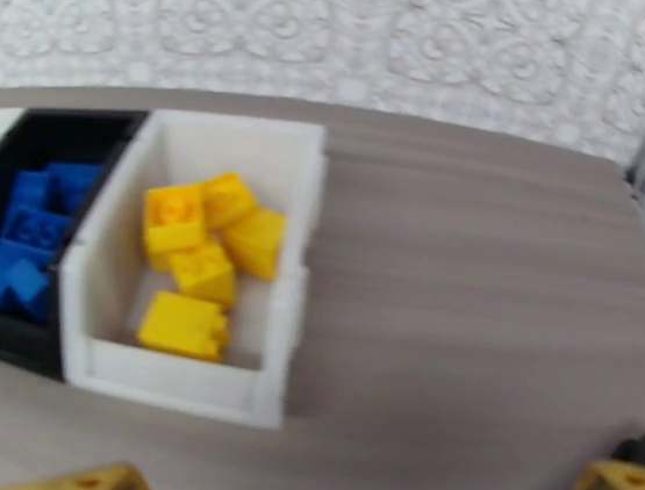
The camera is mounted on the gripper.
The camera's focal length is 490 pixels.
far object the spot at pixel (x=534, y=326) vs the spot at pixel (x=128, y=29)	the spot at pixel (x=128, y=29)
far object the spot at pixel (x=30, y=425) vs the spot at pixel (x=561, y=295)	the spot at pixel (x=561, y=295)
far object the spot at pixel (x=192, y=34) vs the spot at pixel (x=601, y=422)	the spot at pixel (x=192, y=34)
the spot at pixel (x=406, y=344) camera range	29.4 cm
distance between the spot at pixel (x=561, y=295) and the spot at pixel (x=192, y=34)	43.1 cm
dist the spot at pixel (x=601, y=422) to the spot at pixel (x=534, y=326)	8.4 cm
